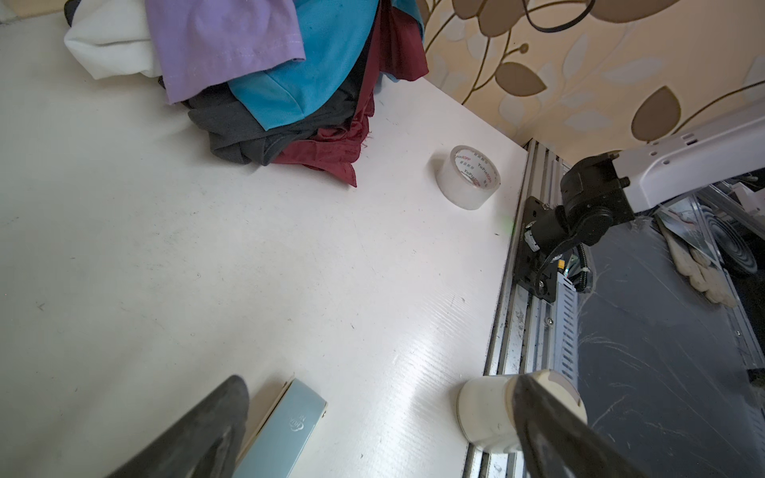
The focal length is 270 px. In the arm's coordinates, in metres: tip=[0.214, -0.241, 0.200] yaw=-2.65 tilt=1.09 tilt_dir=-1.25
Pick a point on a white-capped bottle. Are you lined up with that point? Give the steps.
White-capped bottle: at (484, 409)
Going straight down, the gripper lands at: (321, 414)
Error right in the picture ~ 0.150 m
Error up in the picture ~ 0.004 m
Picture right, in the arm's axes = (cos(yaw), sin(yaw)) = (cos(-2.65), sin(-2.65)) = (-0.882, -0.472)
Picture up, in the arm's axes = (-sin(yaw), cos(yaw)) = (0.472, -0.882)
Move = error right * picture right + error up * picture up = 0.150 * (-0.882, -0.472) + 0.004 * (0.472, -0.882) = (-0.130, -0.074) m
Goal = tip + move = (0.214, -0.241) + (-0.130, -0.074) = (0.084, -0.315) m
Length of the move = sqrt((-0.130)**2 + (-0.074)**2) = 0.150 m
Lined up (within 0.02 m)? 0.150 >= 0.02, so no
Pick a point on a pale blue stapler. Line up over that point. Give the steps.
Pale blue stapler: at (285, 430)
Going straight down, the gripper lands at: (321, 414)
Error right in the picture ~ -0.026 m
Error up in the picture ~ -0.009 m
Picture right, in the arm's axes = (cos(yaw), sin(yaw)) = (cos(-2.65), sin(-2.65)) = (-0.882, -0.472)
Picture up, in the arm's axes = (-sin(yaw), cos(yaw)) = (0.472, -0.882)
Move = error right * picture right + error up * picture up = -0.026 * (-0.882, -0.472) + (-0.009) * (0.472, -0.882) = (0.019, 0.020) m
Goal = tip + move = (0.214, -0.241) + (0.019, 0.020) = (0.233, -0.221) m
Length of the move = sqrt(0.019**2 + 0.020**2) = 0.028 m
Lined up before the move (within 0.02 m)? 0.028 >= 0.02, so no
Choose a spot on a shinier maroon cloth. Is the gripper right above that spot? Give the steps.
Shinier maroon cloth: at (331, 157)
Going straight down, the gripper lands at: (321, 414)
Error right in the picture ~ -0.017 m (measured in the arm's xy plane; from this camera angle, the point appears right of the landing spot)
Error up in the picture ~ 0.296 m
Picture right, in the arm's axes = (cos(yaw), sin(yaw)) = (cos(-2.65), sin(-2.65)) = (-0.882, -0.472)
Picture up, in the arm's axes = (-sin(yaw), cos(yaw)) = (0.472, -0.882)
Move = error right * picture right + error up * picture up = -0.017 * (-0.882, -0.472) + 0.296 * (0.472, -0.882) = (0.155, -0.253) m
Goal = tip + move = (0.214, -0.241) + (0.155, -0.253) = (0.369, -0.494) m
Length of the move = sqrt(0.155**2 + (-0.253)**2) = 0.297 m
Lined up (within 0.02 m)? 0.297 >= 0.02, so no
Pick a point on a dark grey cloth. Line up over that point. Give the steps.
Dark grey cloth: at (231, 128)
Going straight down, the gripper lands at: (321, 414)
Error right in the picture ~ -0.137 m
Error up in the picture ~ 0.268 m
Picture right, in the arm's axes = (cos(yaw), sin(yaw)) = (cos(-2.65), sin(-2.65)) = (-0.882, -0.472)
Picture up, in the arm's axes = (-sin(yaw), cos(yaw)) = (0.472, -0.882)
Move = error right * picture right + error up * picture up = -0.137 * (-0.882, -0.472) + 0.268 * (0.472, -0.882) = (0.247, -0.172) m
Goal = tip + move = (0.214, -0.241) + (0.247, -0.172) = (0.461, -0.413) m
Length of the move = sqrt(0.247**2 + (-0.172)**2) = 0.301 m
Lined up before the move (within 0.02 m)? 0.301 >= 0.02, so no
